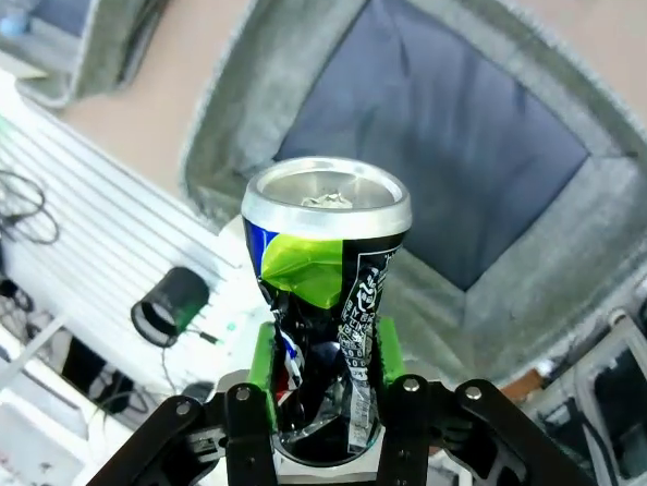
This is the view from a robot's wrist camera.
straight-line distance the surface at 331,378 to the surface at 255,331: 0.439 meters
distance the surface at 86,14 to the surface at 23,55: 0.087 meters
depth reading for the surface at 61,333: 0.753 meters
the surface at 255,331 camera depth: 0.540 meters
